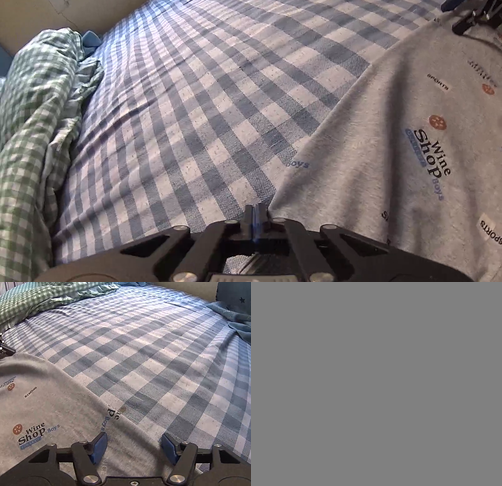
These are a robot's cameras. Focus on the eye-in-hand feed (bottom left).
Given the crumpled green checked quilt located at 54,286 and the spot at pixel 176,321, return the one closer to the camera.
a) the spot at pixel 176,321
b) the crumpled green checked quilt located at 54,286
a)
What's the depth of the pants located at 34,403 in this frame?
a) 0.038m
b) 0.112m
c) 0.065m
d) 0.191m
d)
How much distance separates the camera from the spot at pixel 134,454?
a) 0.146m
b) 0.084m
c) 0.251m
a)
Quick one: depth of the spot at pixel 130,461?
a) 0.511m
b) 0.140m
c) 0.268m
b)
Please verify whether the lens is less than 0.9m from the spot at pixel 169,295.
a) No
b) Yes
b)
How far are the spot at pixel 124,468 and the crumpled green checked quilt located at 54,286 from each other?
a) 0.667m
b) 2.774m
c) 1.725m
d) 1.073m
a)
Which is closer to where the photo was taken from, the spot at pixel 52,411 or the spot at pixel 124,468?
a) the spot at pixel 124,468
b) the spot at pixel 52,411
a)
Looking at this photo, what's the depth of the spot at pixel 23,434?
a) 0.102m
b) 0.236m
c) 0.155m
d) 0.359m
c)
